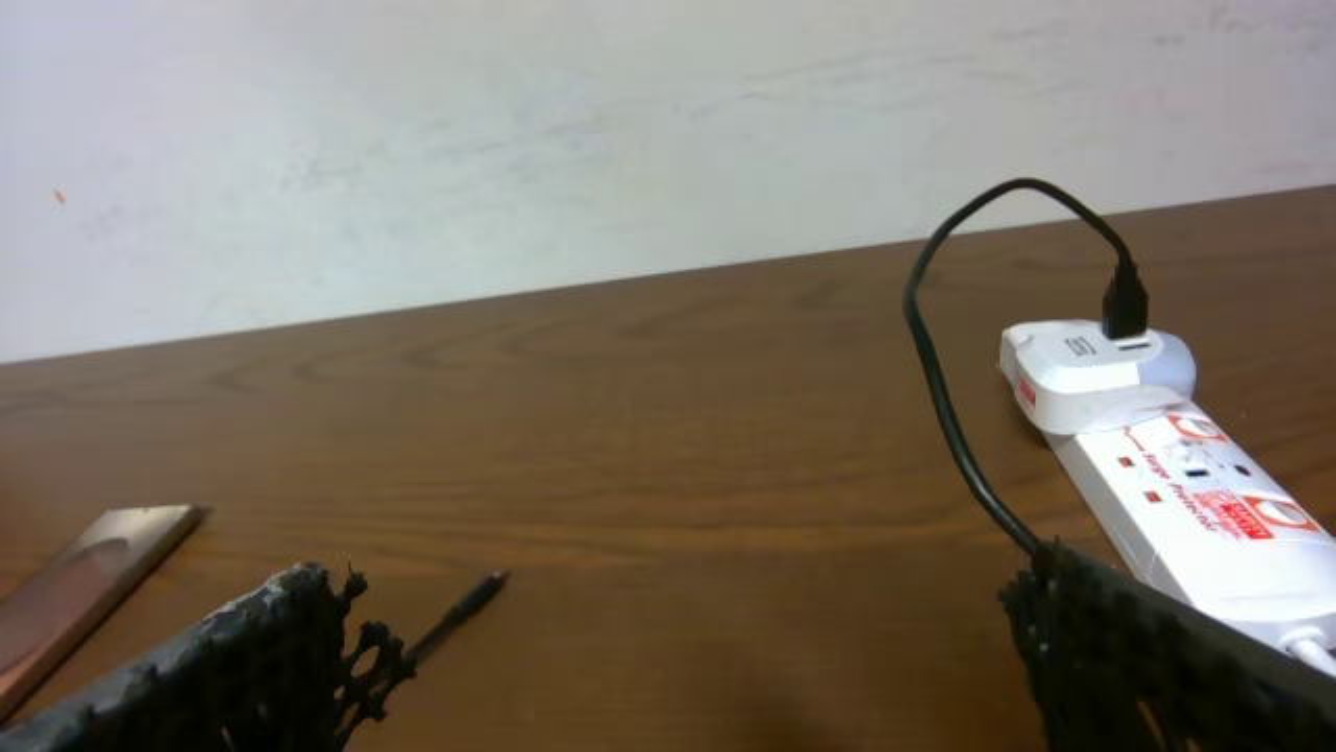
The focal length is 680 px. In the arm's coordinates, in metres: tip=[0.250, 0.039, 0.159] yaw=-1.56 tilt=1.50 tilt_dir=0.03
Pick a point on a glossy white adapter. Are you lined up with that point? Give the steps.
Glossy white adapter: at (1086, 364)
Where the gripper would land, going straight down: below the image
Offset right in the image: about 0.176 m
Offset up in the image: about 0.207 m
Image right, in the arm's axes = (cos(yaw), sin(yaw)) = (cos(-1.56), sin(-1.56)) = (0.011, -1.000)
Image up, in the arm's axes = (-sin(yaw), cos(yaw)) = (1.000, 0.011)
Move = offset right * image right + offset up * image up = 0.176 * (0.011, -1.000) + 0.207 * (1.000, 0.011) = (0.209, -0.174) m
New position = tip + move = (0.250, 0.039) + (0.209, -0.174) = (0.459, -0.135) m
Distance to move = sqrt(0.209^2 + (-0.174)^2) = 0.272 m
Lined up (within 0.02 m)? 0.272 >= 0.02, so no
